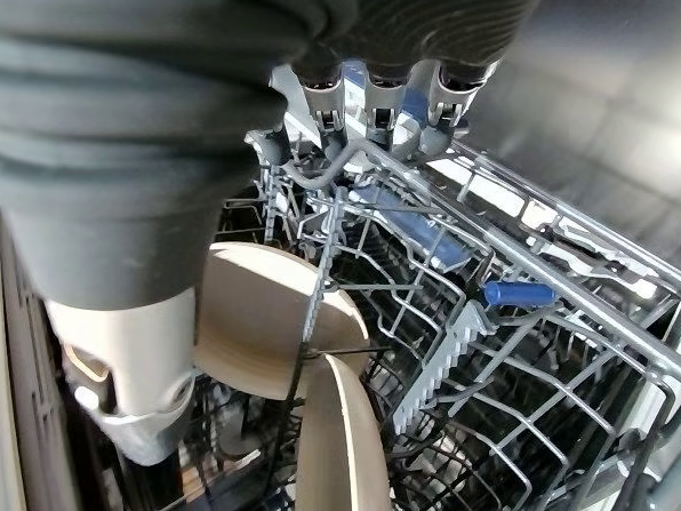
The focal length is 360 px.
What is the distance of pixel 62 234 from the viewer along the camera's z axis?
6.0 cm

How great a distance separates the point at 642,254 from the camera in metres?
0.201

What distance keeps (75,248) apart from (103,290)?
12 mm

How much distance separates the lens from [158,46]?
0.046m

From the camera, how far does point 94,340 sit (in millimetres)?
82

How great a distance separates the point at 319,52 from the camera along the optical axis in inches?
3.94

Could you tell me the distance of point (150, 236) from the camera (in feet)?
0.212

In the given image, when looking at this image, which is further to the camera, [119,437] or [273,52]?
[119,437]

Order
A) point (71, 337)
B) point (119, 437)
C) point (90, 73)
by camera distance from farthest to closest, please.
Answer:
1. point (119, 437)
2. point (71, 337)
3. point (90, 73)

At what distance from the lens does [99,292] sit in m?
0.072

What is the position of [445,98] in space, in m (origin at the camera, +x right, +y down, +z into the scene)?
(0.038, -0.057, 0.135)

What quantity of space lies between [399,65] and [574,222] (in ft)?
0.580

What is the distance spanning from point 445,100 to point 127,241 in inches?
4.65

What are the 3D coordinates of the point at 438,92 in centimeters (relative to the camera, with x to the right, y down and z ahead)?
(3.8, -6.3, 14.3)

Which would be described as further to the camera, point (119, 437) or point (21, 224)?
point (119, 437)

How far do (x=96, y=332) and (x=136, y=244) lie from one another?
0.100 ft

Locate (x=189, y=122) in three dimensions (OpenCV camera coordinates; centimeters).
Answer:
(-2.3, -2.0, 5.5)

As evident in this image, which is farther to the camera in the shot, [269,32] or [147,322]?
[147,322]

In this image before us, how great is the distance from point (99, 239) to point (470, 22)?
0.268ft

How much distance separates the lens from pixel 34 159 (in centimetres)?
5.2

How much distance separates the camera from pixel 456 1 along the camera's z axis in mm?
70

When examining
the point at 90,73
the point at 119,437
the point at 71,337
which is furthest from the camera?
the point at 119,437

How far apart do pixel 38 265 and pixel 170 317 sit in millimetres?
27
